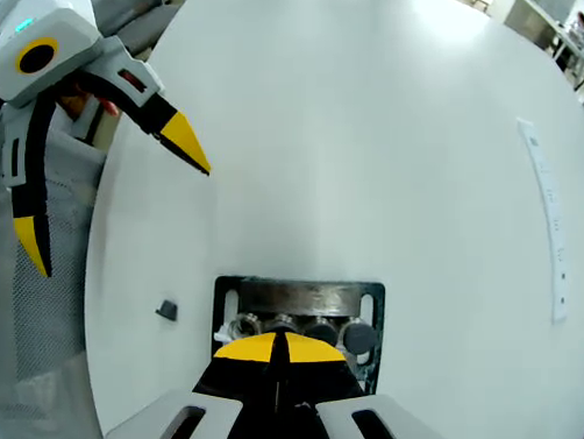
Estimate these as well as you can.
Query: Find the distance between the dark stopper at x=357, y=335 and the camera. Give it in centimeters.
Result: 12.5
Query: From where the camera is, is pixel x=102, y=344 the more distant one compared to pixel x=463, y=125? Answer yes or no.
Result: no
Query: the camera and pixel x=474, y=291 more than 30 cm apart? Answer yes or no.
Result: no
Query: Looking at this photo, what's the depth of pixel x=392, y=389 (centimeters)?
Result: 16.9
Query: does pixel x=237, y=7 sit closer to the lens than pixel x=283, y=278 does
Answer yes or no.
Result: no
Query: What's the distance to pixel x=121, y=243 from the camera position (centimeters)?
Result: 20.7
